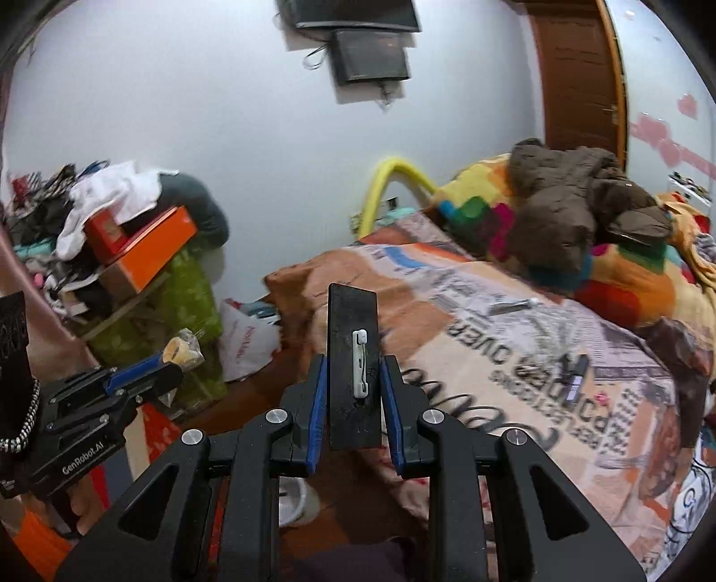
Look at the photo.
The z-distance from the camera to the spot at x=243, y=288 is 1270 mm.
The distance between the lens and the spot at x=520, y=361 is 360 mm.
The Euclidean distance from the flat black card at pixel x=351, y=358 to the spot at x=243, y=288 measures 1265 mm.
